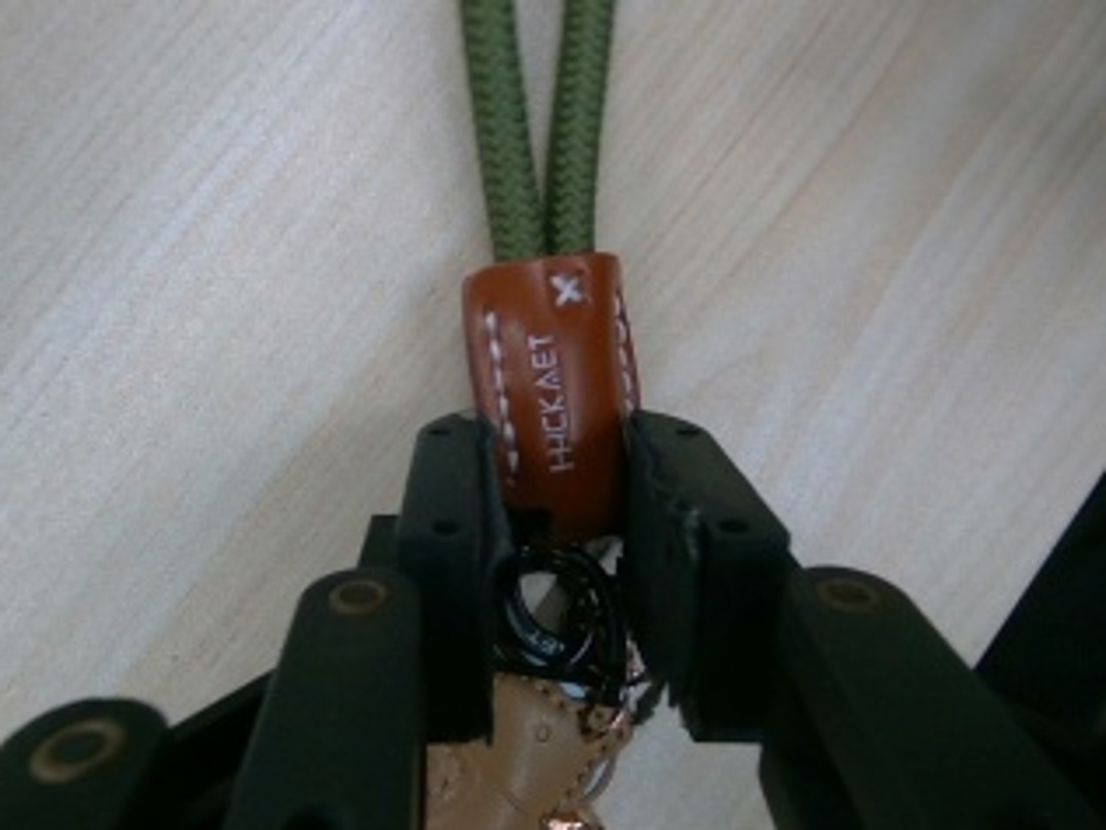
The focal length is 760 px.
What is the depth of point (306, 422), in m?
0.106
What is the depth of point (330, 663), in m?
0.058
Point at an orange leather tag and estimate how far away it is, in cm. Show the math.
Position in the image: (551, 358)
Opposite edges: (535, 259), (579, 535)
Apparent span = √((579 − 535)² + (535 − 259)²) = 279 px
Physical span ≈ 3.2 cm
Depth = focal length × physical span ÷ apparent span = 760 × 3.2 ÷ 279 = 8.7 cm
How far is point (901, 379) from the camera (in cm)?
12.1
